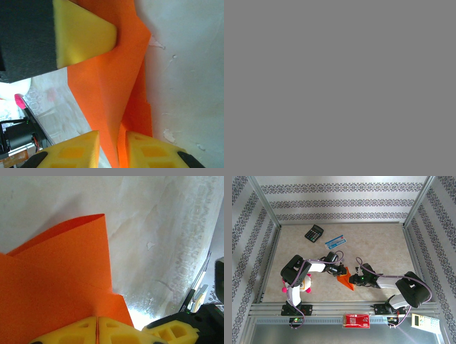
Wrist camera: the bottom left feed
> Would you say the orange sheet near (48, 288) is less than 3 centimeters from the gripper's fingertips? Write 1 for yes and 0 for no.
0
